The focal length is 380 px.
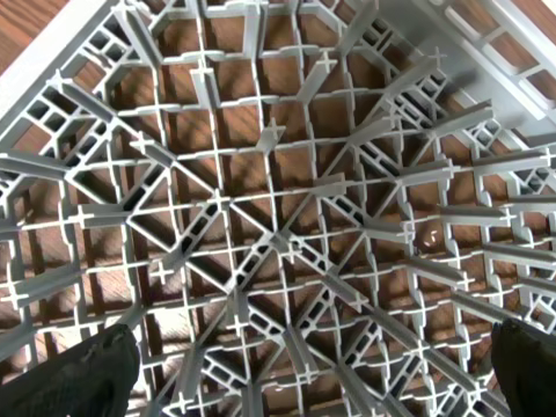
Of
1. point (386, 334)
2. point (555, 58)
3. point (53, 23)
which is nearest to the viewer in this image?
point (555, 58)

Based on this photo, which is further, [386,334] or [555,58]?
[386,334]

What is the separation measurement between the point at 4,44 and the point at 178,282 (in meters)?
0.22

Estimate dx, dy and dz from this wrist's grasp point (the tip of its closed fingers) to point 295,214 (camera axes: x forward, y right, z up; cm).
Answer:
(21.2, 0.8, 2.9)

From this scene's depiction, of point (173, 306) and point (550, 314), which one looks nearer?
point (173, 306)

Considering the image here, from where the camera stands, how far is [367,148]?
31.7 centimetres

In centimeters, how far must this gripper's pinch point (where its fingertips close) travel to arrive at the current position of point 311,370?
16.2

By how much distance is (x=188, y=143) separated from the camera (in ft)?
0.99

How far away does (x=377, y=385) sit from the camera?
31.9cm

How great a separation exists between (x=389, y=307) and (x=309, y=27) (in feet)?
0.82

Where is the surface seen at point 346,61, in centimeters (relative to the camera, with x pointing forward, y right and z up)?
(31.8, 5.9, 12.6)

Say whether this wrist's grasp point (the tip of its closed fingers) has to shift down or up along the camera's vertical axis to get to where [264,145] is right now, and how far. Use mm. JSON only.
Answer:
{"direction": "up", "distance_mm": 81}

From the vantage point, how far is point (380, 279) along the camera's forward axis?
0.32 m

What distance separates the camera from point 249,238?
1.012 feet

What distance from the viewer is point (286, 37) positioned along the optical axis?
314mm

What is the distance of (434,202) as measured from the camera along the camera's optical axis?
32.7 cm

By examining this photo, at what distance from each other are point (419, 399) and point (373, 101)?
26.2 centimetres

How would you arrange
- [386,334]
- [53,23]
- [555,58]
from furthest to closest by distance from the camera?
[386,334] > [53,23] > [555,58]

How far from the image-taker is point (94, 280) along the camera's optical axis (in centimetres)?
29.9

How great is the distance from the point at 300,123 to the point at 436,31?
5.09 inches

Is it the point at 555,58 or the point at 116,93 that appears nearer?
the point at 555,58

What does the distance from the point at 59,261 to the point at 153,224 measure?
0.245 ft

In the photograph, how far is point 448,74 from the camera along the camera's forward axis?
1.038 ft

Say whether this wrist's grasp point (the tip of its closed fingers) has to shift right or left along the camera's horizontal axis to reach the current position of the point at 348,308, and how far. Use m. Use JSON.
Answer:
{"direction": "right", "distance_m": 0.053}

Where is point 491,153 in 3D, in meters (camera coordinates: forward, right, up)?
(0.326, 0.194, 0.050)

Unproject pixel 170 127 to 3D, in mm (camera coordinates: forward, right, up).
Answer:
(301, -83, 63)

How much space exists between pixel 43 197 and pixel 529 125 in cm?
39.8
